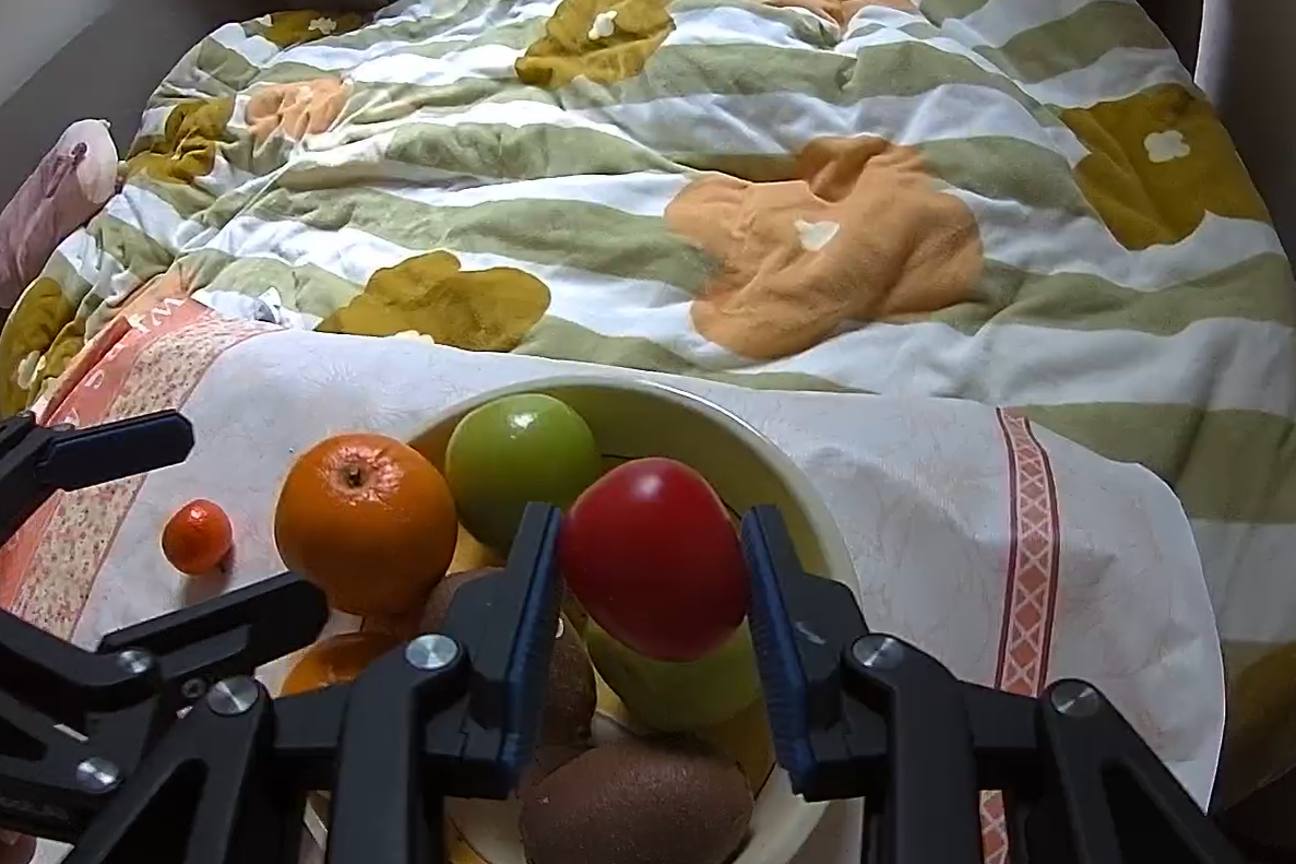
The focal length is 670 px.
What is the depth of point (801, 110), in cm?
61.8
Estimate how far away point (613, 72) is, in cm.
74.8
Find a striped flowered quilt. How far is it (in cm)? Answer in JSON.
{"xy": [875, 163], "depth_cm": 57.9}
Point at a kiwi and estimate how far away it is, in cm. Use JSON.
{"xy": [638, 819], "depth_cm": 13.9}
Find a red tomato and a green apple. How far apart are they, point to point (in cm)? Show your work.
Red tomato: pixel (650, 553), depth: about 10.5 cm
Green apple: pixel (516, 449), depth: about 20.6 cm
Offset in the image plane: about 4.2 cm
Depth offset = 20.6 - 10.5 = 10.1 cm
Distance = sqrt(offset in the image plane^2 + depth offset^2) = sqrt(4.2^2 + 10.1^2) = 10.9 cm
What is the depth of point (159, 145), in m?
1.031
